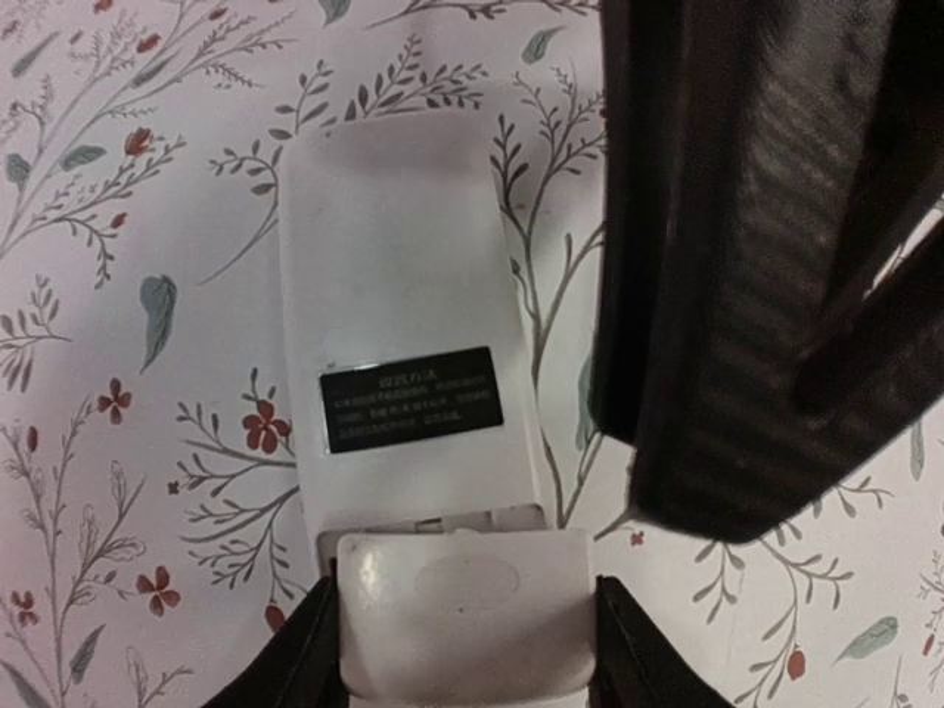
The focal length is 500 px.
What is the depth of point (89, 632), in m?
0.104
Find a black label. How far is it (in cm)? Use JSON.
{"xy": [444, 394], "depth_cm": 10.3}
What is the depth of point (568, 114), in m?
0.140
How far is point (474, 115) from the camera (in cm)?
13.9
